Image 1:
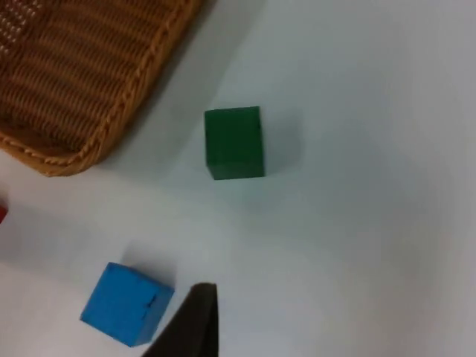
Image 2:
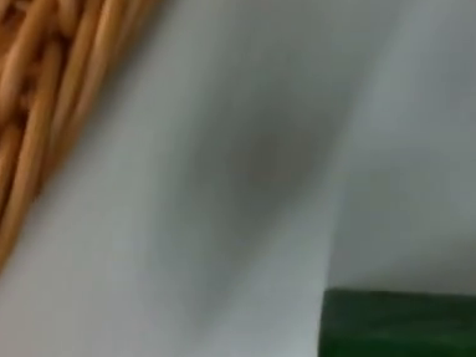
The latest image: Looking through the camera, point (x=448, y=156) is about 0.17 meters away.
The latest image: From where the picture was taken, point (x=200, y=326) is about 0.18 meters away.
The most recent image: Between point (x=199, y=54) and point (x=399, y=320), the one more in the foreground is point (x=399, y=320).
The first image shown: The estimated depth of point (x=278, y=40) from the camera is 0.46 meters.
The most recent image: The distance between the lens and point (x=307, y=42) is 0.18 meters.
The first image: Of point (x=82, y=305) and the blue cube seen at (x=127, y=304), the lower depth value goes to the blue cube seen at (x=127, y=304).
